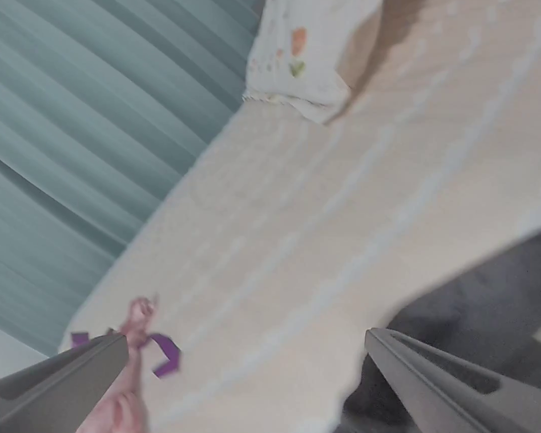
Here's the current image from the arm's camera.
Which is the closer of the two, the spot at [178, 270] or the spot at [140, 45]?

spot at [178, 270]

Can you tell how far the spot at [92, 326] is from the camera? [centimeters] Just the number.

76.3

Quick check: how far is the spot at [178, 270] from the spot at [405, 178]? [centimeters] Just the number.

39.0

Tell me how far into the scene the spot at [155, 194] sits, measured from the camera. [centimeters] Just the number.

134.6

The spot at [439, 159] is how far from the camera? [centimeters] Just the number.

17.9

